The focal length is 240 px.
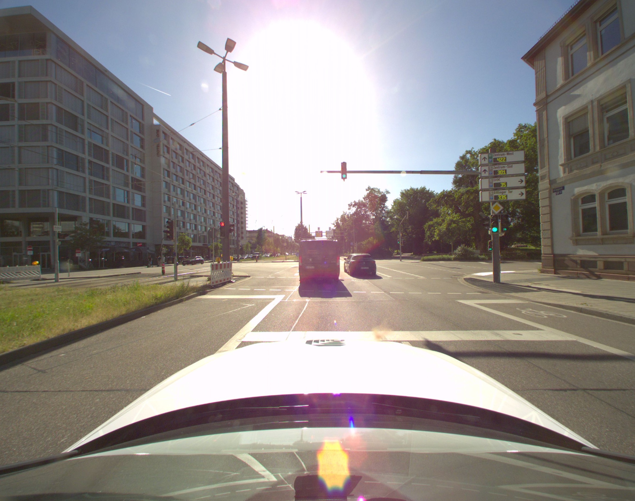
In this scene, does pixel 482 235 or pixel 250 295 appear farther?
pixel 482 235

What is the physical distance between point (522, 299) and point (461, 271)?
9.40m

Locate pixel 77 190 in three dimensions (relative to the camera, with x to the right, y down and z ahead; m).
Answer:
(-38.49, -9.03, 37.36)

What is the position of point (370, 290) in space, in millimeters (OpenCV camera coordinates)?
(1976, 1661, 9651)

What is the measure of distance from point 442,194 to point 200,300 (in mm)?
39686

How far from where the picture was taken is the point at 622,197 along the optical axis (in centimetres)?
967

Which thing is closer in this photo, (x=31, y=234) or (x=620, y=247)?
(x=620, y=247)

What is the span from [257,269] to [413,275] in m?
13.3

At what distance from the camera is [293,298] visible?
320 inches

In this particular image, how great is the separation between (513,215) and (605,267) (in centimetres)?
4032

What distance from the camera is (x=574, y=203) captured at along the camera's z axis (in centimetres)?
1137

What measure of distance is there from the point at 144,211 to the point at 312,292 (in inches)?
2244

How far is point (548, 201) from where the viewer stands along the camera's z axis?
1253cm

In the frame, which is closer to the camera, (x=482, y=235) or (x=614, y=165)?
(x=614, y=165)

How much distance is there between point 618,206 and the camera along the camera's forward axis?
985 centimetres

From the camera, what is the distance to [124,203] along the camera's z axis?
46002 millimetres

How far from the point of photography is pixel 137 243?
4869 centimetres

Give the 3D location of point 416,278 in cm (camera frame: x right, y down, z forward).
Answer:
(529, 161, 1328)

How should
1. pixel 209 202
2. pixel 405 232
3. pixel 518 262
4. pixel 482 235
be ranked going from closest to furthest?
pixel 518 262 < pixel 482 235 < pixel 405 232 < pixel 209 202

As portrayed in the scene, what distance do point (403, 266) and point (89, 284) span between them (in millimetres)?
23010

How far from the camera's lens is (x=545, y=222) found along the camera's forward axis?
12.8m

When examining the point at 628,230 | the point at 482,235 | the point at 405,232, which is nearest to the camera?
the point at 628,230

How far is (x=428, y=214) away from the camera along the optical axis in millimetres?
60902
